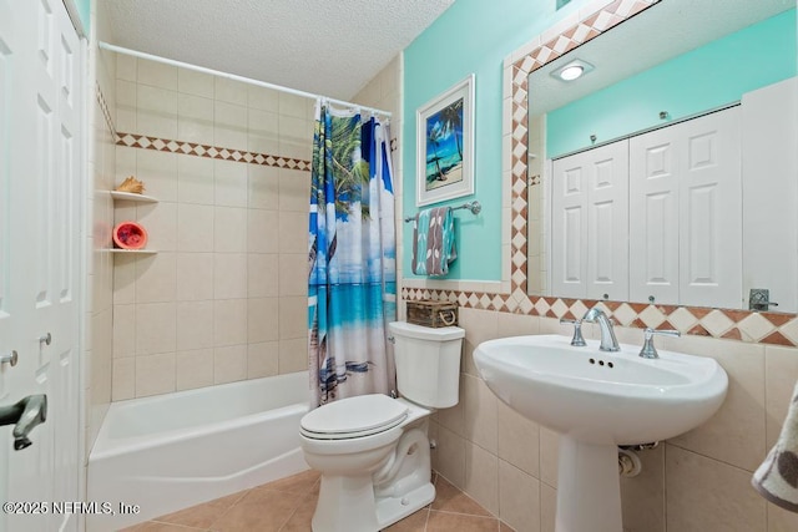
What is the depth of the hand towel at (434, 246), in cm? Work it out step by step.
Edges: (436, 207), (433, 277)
Real size: about 35.4 cm
Size in pixels = sqrt((436 - 433)^2 + (277 - 207)^2) = 70 px
Focal length: about 360 px
Depth = focal length * real size / size in pixels = 360 * 35.4 / 70 = 182.1 cm
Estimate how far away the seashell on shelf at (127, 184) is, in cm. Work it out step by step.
Edges: (116, 187), (144, 190)
Real size: about 16.3 cm
Size in pixels = sqrt((144 - 116)^2 + (190 - 187)^2) = 28 px
Depth = focal length * real size / size in pixels = 360 * 16.3 / 28 = 209.6 cm
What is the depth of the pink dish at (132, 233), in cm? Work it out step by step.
Edges: (112, 235), (147, 235)
Real size: about 20.6 cm
Size in pixels = 147 - 112 = 35 px
Depth = focal length * real size / size in pixels = 360 * 20.6 / 35 = 211.9 cm
